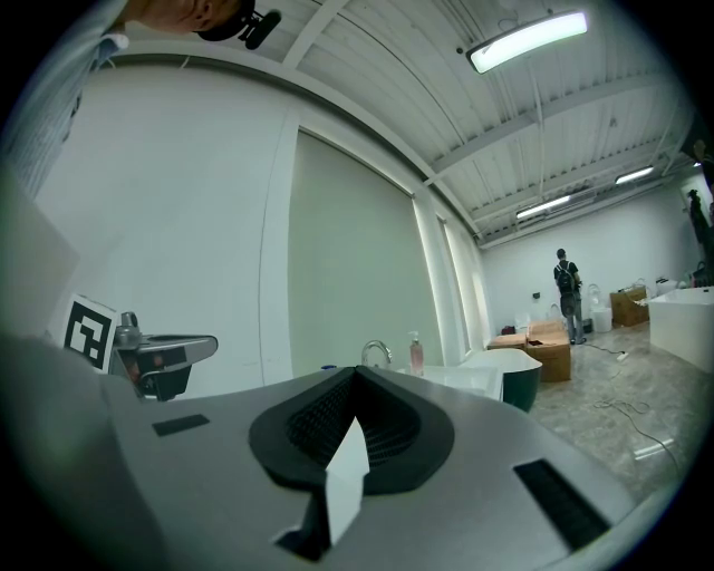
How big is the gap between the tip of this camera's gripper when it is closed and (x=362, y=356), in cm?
55.8

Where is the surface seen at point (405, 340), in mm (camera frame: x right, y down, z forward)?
(361, 427, 1216)

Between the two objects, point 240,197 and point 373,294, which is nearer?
point 240,197

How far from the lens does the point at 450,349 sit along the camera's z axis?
1543 mm

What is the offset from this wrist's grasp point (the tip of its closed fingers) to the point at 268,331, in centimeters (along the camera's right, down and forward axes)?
(-27.1, 9.5, 37.2)

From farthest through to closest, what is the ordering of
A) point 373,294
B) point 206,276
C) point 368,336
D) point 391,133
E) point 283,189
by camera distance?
point 391,133
point 373,294
point 368,336
point 283,189
point 206,276

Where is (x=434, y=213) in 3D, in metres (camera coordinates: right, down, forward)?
(0.955, -0.883, 1.906)

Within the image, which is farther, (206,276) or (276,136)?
(276,136)

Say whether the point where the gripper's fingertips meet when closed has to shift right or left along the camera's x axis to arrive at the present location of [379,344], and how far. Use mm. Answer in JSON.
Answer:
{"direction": "right", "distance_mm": 84}

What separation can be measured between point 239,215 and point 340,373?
0.634 meters

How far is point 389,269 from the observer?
1309 millimetres

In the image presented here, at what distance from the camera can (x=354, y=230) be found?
3.769ft

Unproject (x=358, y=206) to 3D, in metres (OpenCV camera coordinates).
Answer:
(0.006, -0.613, 1.263)

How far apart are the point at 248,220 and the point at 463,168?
2.756m

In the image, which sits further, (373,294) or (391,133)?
(391,133)

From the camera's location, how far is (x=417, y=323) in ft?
4.549

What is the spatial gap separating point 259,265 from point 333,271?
1.553 ft

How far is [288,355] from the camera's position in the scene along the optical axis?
1.633 ft

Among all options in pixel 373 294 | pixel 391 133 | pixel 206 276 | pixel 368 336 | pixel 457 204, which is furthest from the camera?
pixel 457 204

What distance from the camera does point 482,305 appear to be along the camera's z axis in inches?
105.54

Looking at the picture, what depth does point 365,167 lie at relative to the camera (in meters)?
1.511

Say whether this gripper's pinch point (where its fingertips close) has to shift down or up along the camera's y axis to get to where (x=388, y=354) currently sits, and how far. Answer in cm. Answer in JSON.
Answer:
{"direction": "down", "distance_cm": 18.2}

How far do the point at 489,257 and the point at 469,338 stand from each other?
273.2 cm

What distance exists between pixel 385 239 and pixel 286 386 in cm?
139.8

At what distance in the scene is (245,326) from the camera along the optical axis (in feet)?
1.448

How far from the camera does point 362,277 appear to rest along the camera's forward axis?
1.082 metres

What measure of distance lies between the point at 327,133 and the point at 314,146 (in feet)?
0.647
